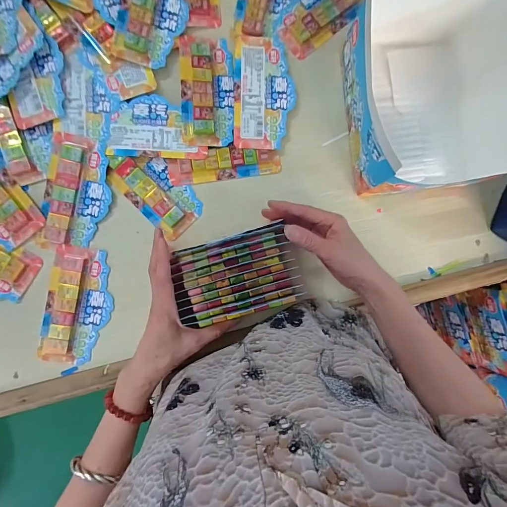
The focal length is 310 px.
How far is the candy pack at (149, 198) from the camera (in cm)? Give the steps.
Edges: (109, 155), (186, 230)
Physical size ≈ 13.7 cm
Size in pixels = √((186 - 109)² + (230 - 155)²) = 107 px
Depth = focal length × physical size / size in pixels = 310 × 13.7 / 107 = 39.7 cm
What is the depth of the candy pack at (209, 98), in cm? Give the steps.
Edges: (205, 39), (209, 146)
Physical size ≈ 13.7 cm
Size in pixels = √((209 - 205)² + (146 - 39)²) = 107 px
Depth = focal length × physical size / size in pixels = 310 × 13.7 / 107 = 39.7 cm
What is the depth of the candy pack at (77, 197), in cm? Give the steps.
Edges: (88, 139), (69, 244)
Physical size ≈ 13.3 cm
Size in pixels = √((88 - 69)² + (244 - 139)²) = 107 px
Depth = focal length × physical size / size in pixels = 310 × 13.3 / 107 = 38.5 cm
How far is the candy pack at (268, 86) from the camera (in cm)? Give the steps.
Edges: (265, 37), (265, 149)
Physical size ≈ 14.7 cm
Size in pixels = 149 - 37 = 112 px
Depth = focal length × physical size / size in pixels = 310 × 14.7 / 112 = 40.7 cm
